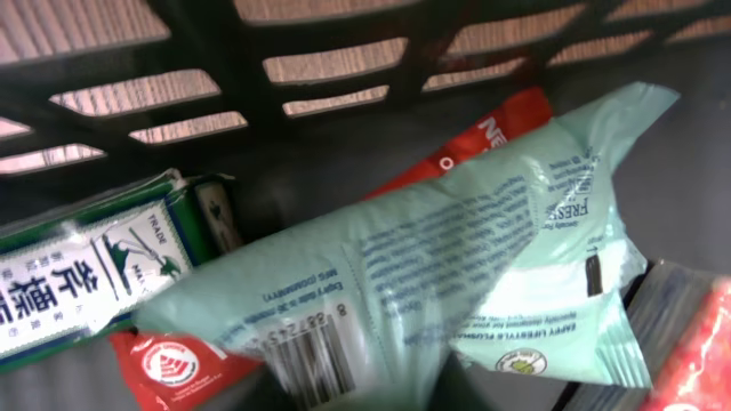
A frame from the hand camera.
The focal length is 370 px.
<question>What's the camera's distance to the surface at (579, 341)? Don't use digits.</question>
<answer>Four inches</answer>
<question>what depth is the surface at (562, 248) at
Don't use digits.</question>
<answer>Three inches</answer>
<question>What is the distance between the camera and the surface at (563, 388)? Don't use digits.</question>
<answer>Five inches</answer>
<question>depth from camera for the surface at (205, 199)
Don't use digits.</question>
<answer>Four inches</answer>
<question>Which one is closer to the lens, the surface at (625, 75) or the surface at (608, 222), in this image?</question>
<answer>The surface at (608, 222)</answer>
